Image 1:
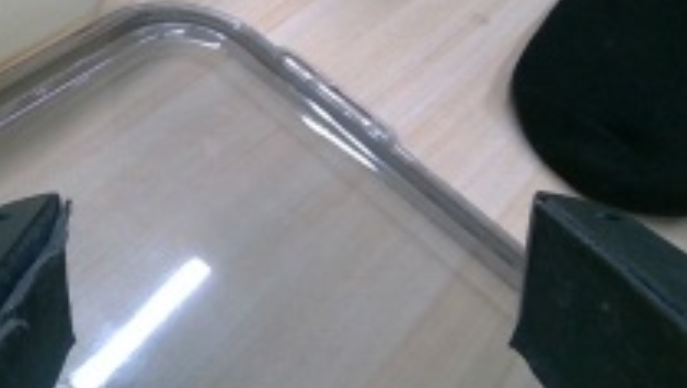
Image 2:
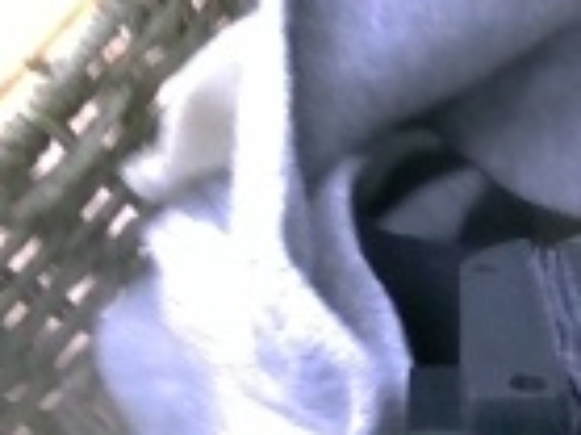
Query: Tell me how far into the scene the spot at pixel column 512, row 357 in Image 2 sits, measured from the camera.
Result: Its depth is about 83 millimeters.
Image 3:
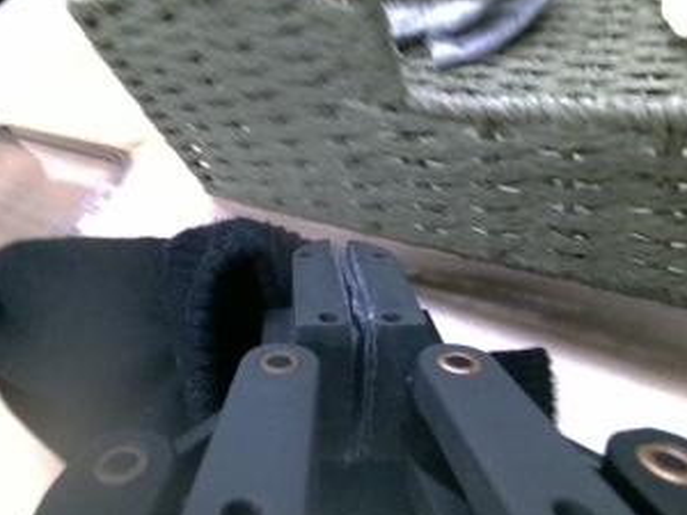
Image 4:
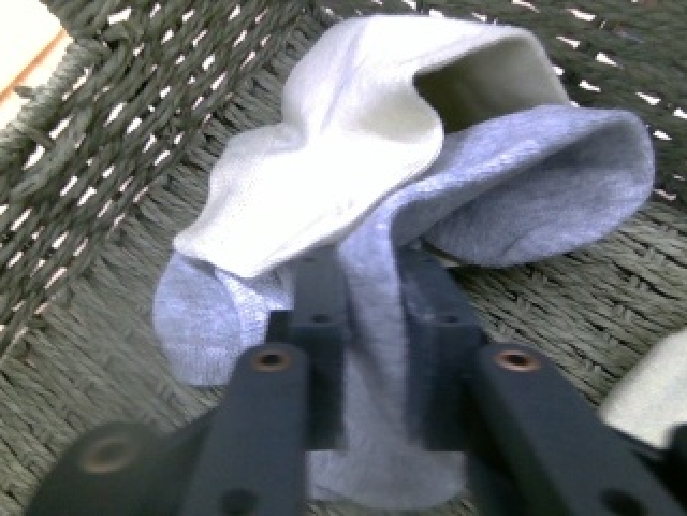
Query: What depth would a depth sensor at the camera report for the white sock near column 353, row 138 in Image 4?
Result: Roughly 107 millimeters from the viewpoint.
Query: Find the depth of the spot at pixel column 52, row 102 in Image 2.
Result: Around 177 millimeters.
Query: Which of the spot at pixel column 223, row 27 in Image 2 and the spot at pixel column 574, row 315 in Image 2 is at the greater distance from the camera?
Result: The spot at pixel column 223, row 27 in Image 2 is the farther one.
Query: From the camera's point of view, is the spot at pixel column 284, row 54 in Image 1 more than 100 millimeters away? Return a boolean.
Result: true
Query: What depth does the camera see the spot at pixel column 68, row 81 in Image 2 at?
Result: 177 millimeters, roughly.
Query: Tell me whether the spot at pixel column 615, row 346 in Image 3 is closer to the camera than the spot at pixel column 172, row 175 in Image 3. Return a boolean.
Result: true
